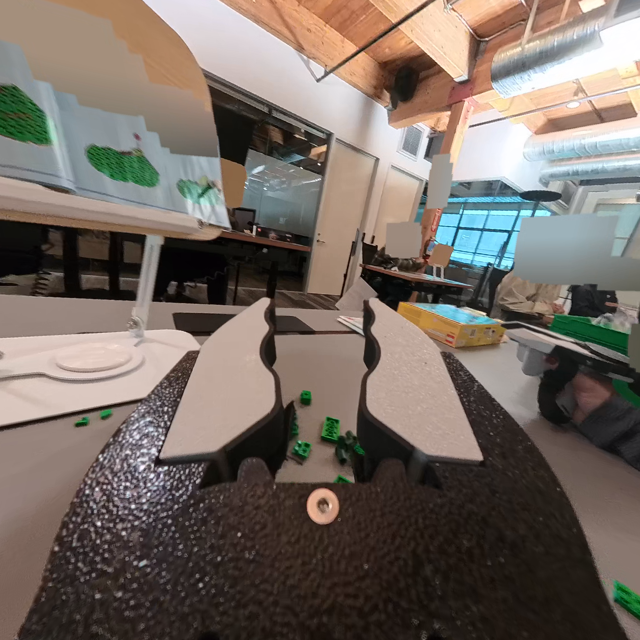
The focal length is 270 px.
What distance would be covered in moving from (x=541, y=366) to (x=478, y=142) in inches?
216.96

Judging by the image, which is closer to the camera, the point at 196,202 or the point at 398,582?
the point at 398,582

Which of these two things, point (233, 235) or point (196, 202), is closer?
point (196, 202)

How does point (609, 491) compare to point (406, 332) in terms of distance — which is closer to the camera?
point (406, 332)

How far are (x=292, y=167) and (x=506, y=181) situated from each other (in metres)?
3.49

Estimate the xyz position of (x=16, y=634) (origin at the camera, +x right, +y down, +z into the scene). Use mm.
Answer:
(-123, 128, 109)

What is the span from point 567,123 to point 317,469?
21.571ft

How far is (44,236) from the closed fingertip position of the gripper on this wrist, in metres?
1.72

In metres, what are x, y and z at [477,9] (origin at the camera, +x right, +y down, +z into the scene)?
(1.622, -3.191, 2.760)

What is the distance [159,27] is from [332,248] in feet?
14.69

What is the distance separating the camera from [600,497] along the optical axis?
0.832 ft

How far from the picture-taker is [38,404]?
220mm

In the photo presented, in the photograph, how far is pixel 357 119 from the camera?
403.5 centimetres

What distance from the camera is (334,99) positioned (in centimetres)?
376.7

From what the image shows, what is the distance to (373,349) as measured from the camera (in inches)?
3.80

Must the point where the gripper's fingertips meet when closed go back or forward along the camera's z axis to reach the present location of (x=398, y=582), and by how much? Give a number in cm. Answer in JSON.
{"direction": "back", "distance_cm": 10.3}

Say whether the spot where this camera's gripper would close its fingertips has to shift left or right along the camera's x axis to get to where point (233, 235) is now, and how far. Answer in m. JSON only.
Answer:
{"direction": "left", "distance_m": 0.502}

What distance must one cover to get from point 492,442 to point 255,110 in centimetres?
440.9

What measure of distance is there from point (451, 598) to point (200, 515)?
42 millimetres

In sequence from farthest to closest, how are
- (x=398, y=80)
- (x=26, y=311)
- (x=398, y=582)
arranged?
1. (x=398, y=80)
2. (x=26, y=311)
3. (x=398, y=582)

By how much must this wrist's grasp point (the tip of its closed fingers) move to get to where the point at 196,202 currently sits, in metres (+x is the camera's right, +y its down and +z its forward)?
(-0.157, -0.140, 0.197)

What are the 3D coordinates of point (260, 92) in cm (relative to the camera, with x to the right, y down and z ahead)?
(-72.3, -278.0, 328.1)

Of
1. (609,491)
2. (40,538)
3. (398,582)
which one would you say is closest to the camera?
(398,582)

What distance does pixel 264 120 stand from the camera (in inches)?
138.48

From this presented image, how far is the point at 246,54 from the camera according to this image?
121.24 inches

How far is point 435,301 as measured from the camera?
3472mm

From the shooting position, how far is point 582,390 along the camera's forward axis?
1.165 feet
